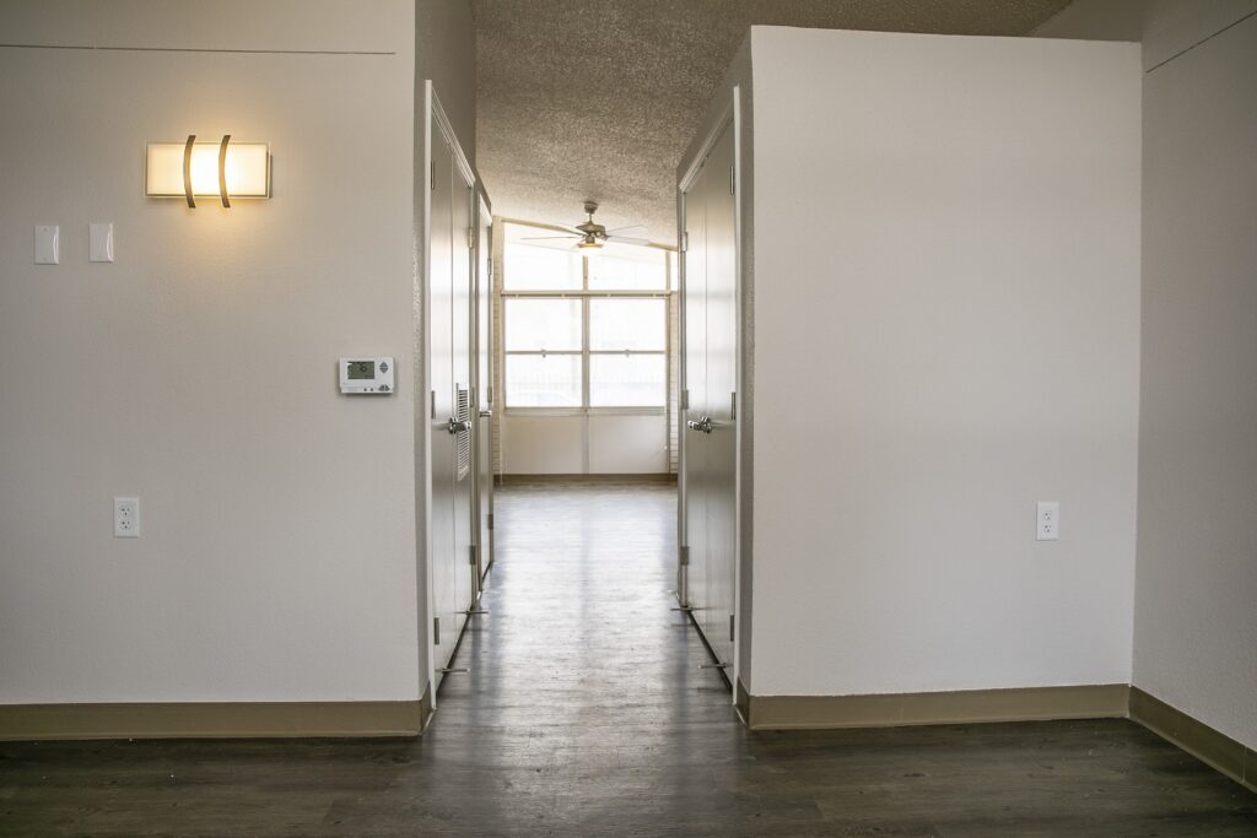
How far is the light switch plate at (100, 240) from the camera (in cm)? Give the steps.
Opposite edges: (101, 223), (101, 262)
Actual span: about 12.1 cm
Span in the image = 262 - 223 = 39 px
Focal length: about 830 px
Depth = focal length * actual span / span in the image = 830 * 12.1 / 39 = 257.5 cm
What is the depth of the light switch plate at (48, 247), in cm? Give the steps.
Opposite edges: (47, 224), (47, 265)
Actual span: about 12.4 cm
Span in the image = 265 - 224 = 41 px
Depth = focal length * actual span / span in the image = 830 * 12.4 / 41 = 251.0 cm
